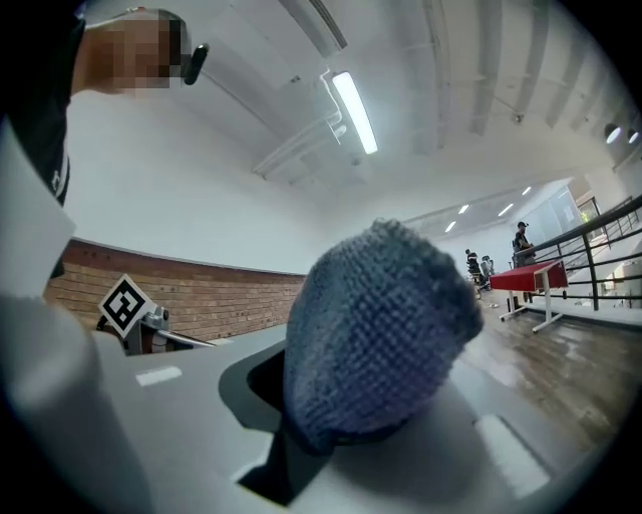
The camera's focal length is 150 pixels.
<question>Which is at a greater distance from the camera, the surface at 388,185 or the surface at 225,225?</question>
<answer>The surface at 388,185</answer>
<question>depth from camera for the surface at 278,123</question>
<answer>1.55 meters</answer>
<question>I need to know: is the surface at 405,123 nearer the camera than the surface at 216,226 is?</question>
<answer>No</answer>
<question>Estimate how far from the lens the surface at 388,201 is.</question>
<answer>2.76 meters</answer>
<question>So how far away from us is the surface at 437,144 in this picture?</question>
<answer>2.19 meters</answer>
